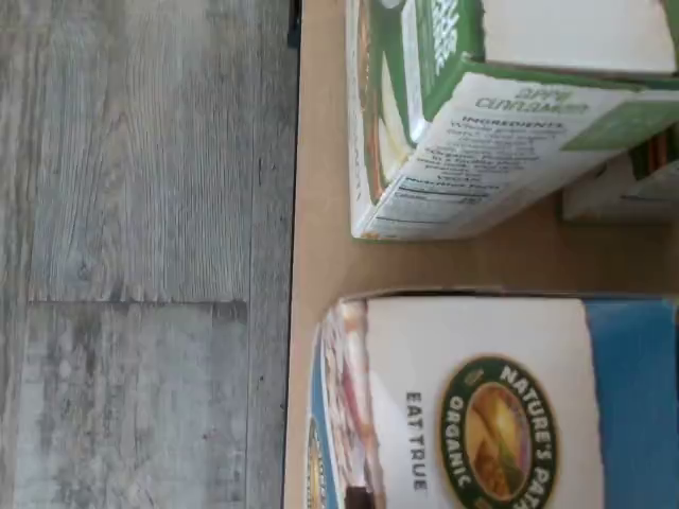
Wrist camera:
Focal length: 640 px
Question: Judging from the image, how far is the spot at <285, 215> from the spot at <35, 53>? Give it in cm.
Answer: roughly 19.1 cm

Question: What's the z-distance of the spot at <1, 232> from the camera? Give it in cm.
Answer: roughly 39.4 cm

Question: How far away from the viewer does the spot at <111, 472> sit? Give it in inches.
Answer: roughly 14.8 in

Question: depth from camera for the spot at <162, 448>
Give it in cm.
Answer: roughly 38.1 cm

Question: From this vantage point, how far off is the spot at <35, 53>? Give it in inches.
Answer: roughly 16.2 in

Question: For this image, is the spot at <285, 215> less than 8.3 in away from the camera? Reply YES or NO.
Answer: NO

